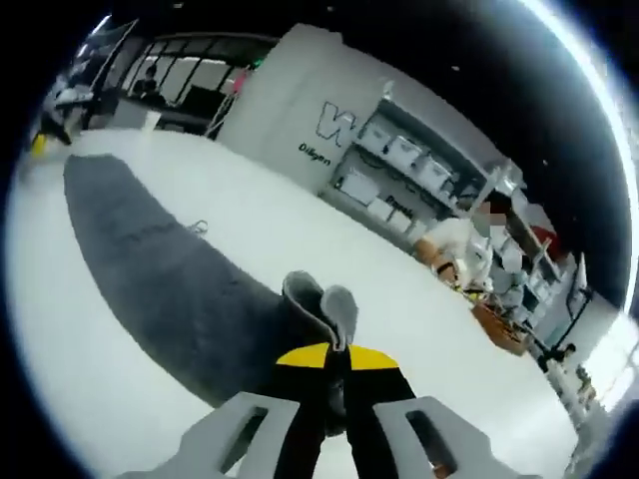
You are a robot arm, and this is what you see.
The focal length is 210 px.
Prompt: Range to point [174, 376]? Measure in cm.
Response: Depth: 10.5 cm.

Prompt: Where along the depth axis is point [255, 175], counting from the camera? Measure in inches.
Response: Maybe 30.4 in.

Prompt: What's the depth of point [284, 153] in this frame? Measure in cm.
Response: That's 249.4 cm.

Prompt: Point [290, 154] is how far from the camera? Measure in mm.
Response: It's roughly 2496 mm from the lens.

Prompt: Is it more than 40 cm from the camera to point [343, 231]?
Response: Yes.

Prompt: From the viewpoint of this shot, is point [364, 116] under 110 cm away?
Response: No.

